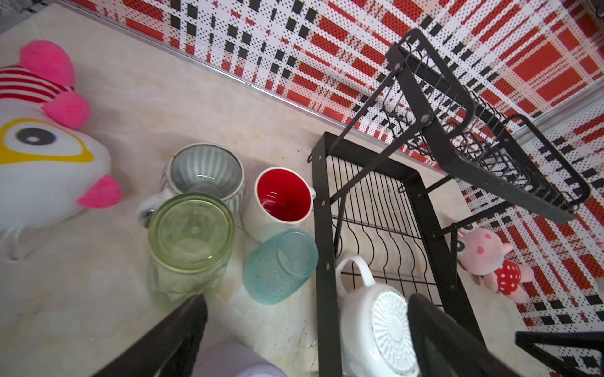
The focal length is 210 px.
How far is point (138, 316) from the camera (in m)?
0.222
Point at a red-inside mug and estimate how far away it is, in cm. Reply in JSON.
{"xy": [282, 195], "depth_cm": 34.0}
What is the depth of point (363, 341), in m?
0.211
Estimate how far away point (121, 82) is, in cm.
34.6
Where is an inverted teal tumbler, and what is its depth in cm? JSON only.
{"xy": [277, 267], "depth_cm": 22.4}
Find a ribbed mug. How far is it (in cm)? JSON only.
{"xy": [206, 170], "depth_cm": 29.4}
